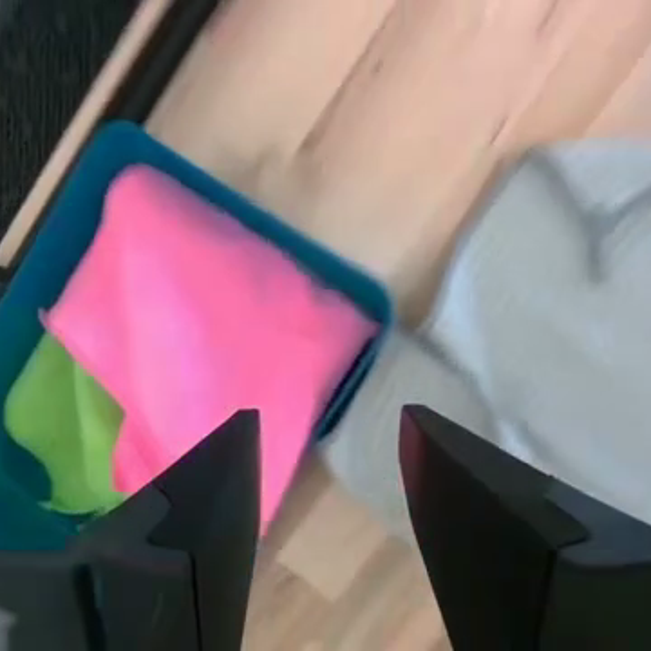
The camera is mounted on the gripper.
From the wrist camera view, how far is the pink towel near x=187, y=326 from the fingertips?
About 21.3 cm.

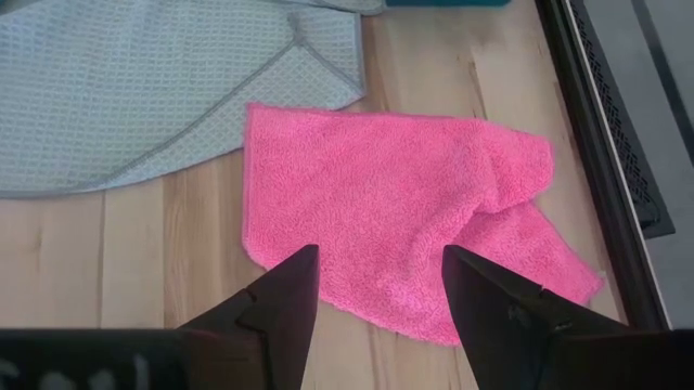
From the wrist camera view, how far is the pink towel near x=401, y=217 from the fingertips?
About 20.3 cm.

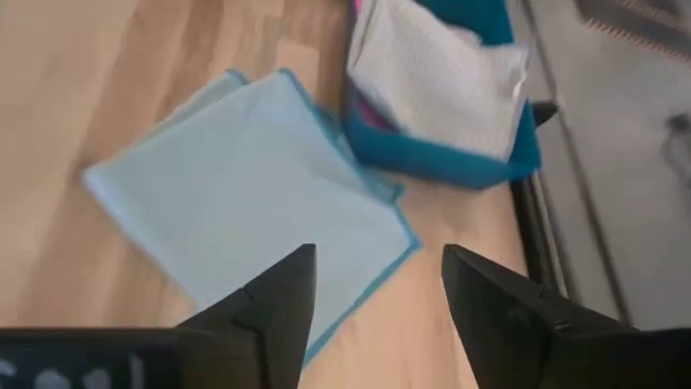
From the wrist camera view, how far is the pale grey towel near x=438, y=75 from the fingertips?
About 26.3 cm.

